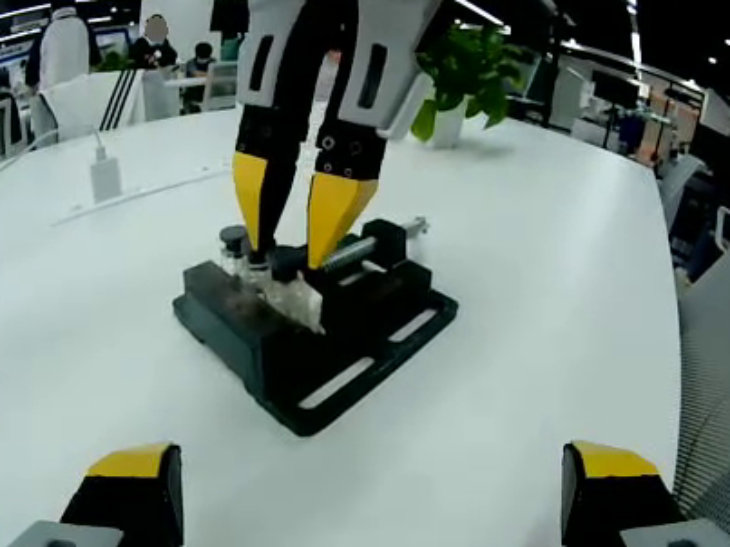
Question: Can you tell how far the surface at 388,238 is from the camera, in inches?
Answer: 10.7

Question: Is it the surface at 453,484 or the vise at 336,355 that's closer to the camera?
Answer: surface at 453,484

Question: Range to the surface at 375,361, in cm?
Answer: 21.4

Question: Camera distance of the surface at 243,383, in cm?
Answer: 19.0

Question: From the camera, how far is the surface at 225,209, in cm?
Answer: 39.6

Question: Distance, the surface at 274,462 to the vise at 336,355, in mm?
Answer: 73

